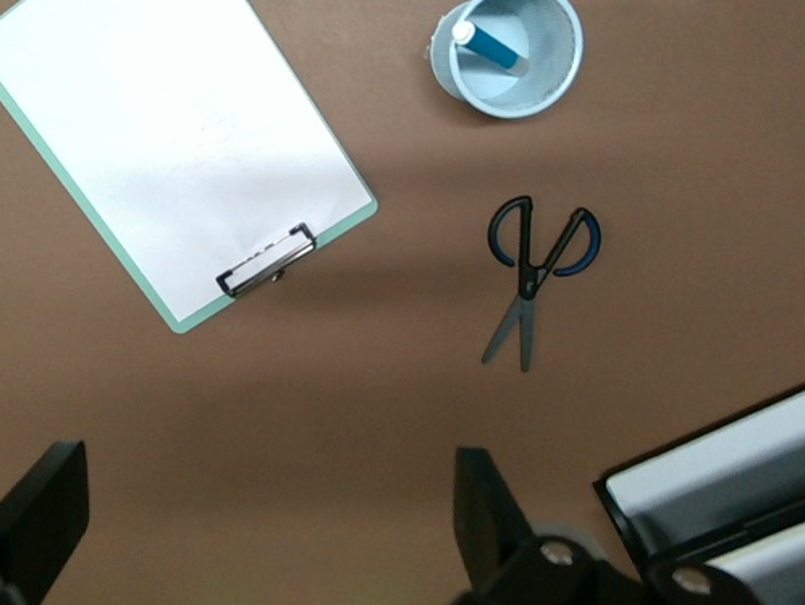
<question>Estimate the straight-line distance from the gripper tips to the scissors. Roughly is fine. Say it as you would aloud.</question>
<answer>forty-four centimetres</answer>
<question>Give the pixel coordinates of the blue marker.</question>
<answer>(495, 46)</answer>
